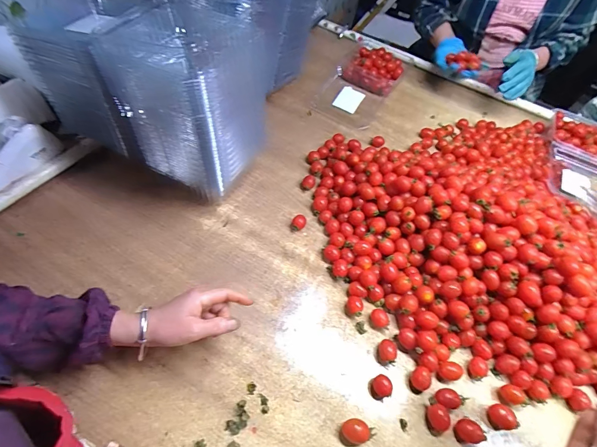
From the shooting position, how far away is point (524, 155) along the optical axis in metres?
0.815

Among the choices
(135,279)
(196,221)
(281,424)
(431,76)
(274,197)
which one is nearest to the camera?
(281,424)

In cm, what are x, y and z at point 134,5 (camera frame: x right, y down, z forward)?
(-28.6, -38.2, 57.1)

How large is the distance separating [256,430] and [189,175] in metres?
0.397

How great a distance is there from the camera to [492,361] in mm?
515

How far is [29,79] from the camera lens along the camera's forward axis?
0.639 metres

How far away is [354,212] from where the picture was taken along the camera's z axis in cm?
60.2

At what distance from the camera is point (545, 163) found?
0.794m

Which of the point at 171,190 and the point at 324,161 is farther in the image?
the point at 324,161

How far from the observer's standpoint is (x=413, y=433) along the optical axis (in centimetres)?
44.5

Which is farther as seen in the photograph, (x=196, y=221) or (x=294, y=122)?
(x=294, y=122)

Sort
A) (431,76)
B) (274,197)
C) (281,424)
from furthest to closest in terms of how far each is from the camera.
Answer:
(431,76) → (274,197) → (281,424)

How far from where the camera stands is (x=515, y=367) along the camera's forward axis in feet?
1.632

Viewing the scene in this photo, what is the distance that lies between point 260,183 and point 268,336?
312 mm

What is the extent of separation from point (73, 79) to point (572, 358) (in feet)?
2.884

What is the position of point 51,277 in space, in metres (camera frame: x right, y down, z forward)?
(-0.382, 0.083, 0.505)

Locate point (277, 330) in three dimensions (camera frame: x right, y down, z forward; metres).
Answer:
(-0.033, 0.164, 0.501)

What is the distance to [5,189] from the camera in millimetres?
559

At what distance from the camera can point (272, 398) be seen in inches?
17.58

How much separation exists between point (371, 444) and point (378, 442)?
1.0cm

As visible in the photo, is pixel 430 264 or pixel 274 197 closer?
pixel 430 264

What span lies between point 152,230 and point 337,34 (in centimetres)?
89.6

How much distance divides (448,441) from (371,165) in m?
0.470
